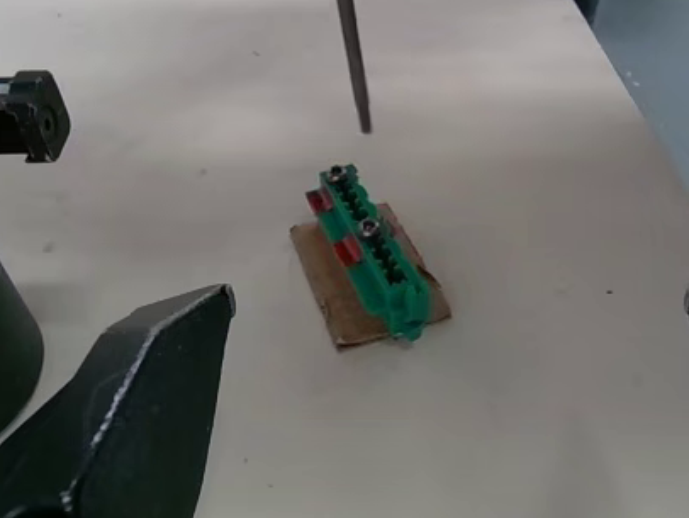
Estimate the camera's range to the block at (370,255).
15.1 cm.
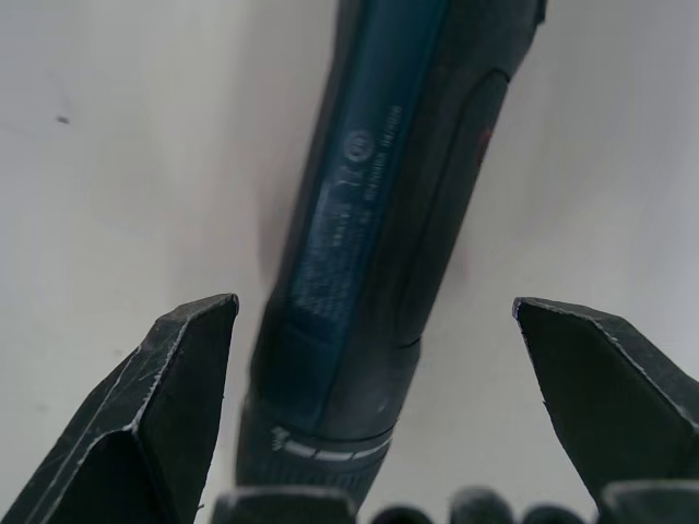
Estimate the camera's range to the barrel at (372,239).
7.8 cm.
